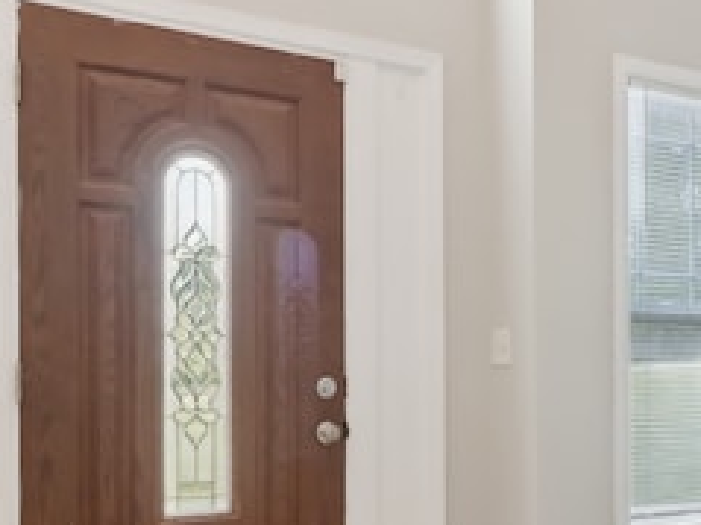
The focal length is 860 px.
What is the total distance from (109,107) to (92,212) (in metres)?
0.30

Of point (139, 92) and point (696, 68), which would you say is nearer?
point (139, 92)

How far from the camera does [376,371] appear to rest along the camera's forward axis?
2789 millimetres

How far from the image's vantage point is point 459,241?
2941mm

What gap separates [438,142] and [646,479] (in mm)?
1398

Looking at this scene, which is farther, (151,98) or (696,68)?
(696,68)

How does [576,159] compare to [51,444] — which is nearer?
[51,444]

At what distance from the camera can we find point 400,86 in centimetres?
295

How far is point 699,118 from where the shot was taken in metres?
3.17

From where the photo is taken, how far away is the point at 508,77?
2.95 metres

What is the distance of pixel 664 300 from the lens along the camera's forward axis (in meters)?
3.02

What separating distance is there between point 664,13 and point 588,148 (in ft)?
2.11

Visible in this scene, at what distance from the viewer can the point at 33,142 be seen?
2.52 metres

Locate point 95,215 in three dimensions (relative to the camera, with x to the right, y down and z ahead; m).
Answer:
(-0.69, -0.11, 2.55)

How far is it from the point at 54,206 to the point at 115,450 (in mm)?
693

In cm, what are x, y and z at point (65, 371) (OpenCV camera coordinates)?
(-77, 31, 247)

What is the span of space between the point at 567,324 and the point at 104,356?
4.73ft

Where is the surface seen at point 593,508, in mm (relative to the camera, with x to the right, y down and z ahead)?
(834, 840, 2752)

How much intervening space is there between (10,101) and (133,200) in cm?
39

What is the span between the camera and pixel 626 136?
297cm

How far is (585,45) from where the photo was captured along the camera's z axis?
116 inches
